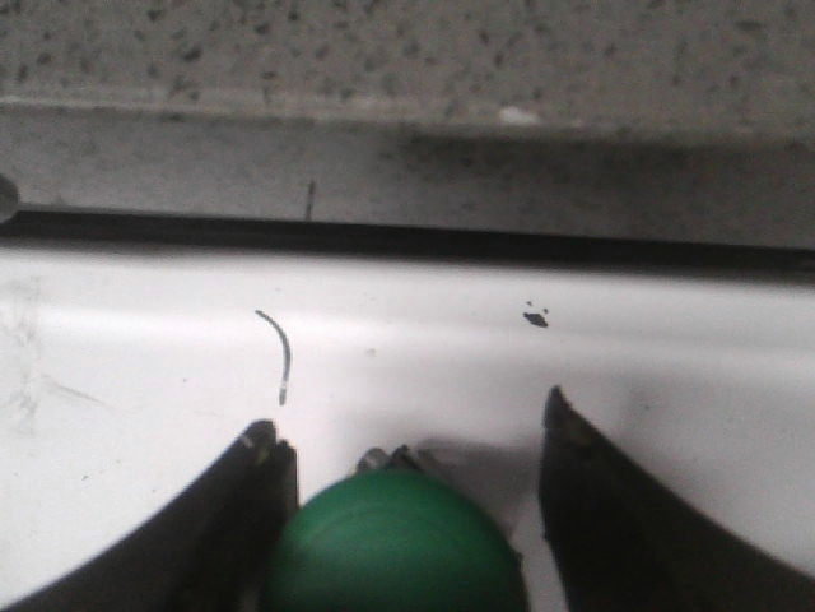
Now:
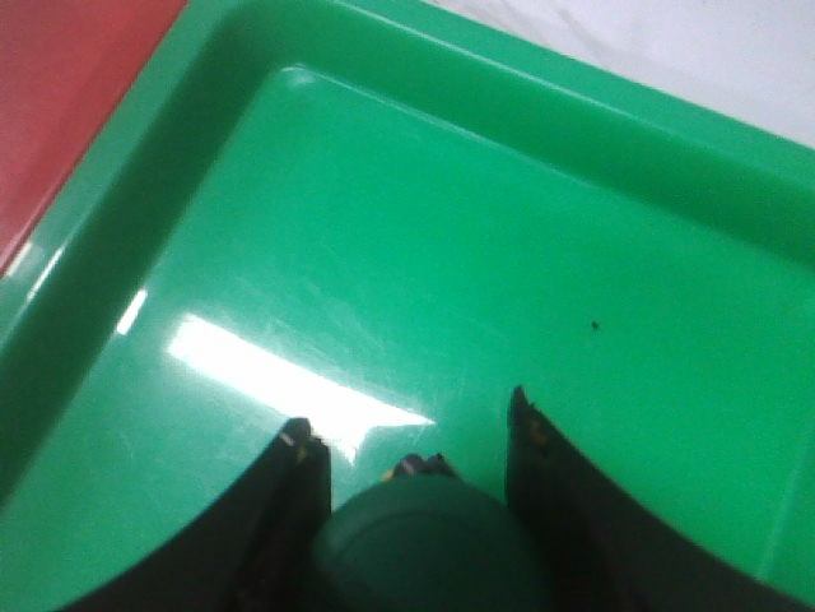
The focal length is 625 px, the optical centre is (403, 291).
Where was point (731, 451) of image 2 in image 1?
out of view
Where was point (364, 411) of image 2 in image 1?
out of view
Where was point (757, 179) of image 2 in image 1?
out of view
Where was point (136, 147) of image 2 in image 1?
out of view
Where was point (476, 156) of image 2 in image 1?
out of view
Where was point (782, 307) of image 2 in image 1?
out of view
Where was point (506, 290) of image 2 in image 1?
out of view
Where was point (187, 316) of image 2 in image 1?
out of view
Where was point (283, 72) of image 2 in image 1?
out of view
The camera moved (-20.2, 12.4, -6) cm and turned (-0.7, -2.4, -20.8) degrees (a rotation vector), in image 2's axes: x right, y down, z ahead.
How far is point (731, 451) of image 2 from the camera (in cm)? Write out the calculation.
Same point in image 1: out of view, so can't triangulate
Depth ≈ 19.6 cm
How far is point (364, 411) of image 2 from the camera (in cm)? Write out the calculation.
Same point in image 1: out of view, so can't triangulate
Depth ≈ 20.3 cm
